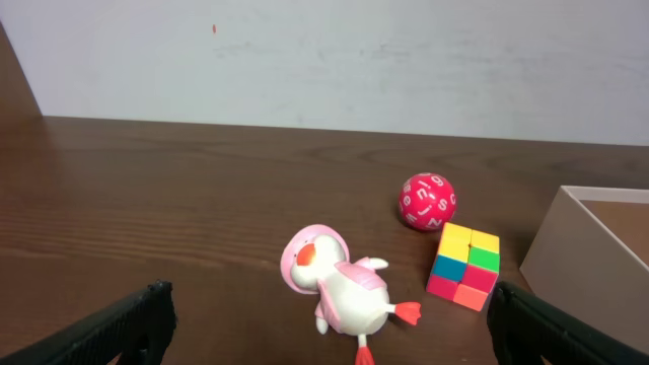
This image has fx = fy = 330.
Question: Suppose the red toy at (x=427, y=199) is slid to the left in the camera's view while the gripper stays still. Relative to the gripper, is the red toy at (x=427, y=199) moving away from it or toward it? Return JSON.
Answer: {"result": "toward it"}

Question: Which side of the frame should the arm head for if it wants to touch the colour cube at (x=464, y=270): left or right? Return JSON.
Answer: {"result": "right"}

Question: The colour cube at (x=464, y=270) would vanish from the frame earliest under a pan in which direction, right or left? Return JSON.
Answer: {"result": "left"}

